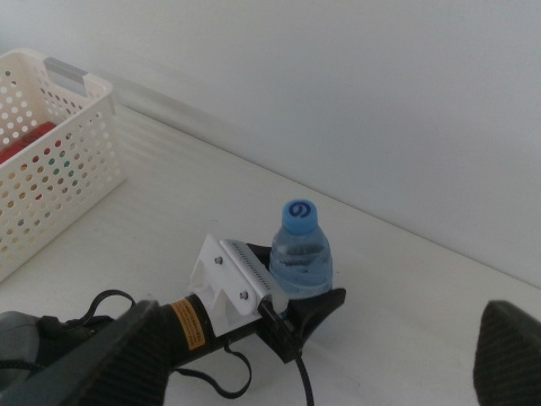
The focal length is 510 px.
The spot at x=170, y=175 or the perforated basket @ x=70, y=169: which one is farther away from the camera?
The spot at x=170, y=175 lies farther out.
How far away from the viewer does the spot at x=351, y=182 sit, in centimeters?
About 65.1 centimeters.
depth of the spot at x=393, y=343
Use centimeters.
I'd say 54.4 centimeters.
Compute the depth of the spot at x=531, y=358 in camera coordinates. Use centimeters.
9.1 centimeters from the camera.
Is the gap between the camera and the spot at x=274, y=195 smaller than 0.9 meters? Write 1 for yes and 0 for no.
1
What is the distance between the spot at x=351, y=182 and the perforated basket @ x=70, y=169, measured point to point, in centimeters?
Roughly 34.2 centimeters.
